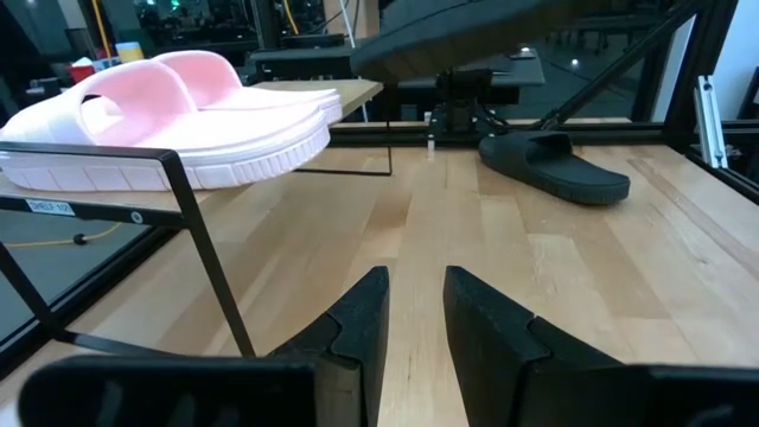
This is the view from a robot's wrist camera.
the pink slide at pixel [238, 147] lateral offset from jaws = Left: 9 cm
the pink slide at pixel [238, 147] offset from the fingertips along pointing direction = 12 cm
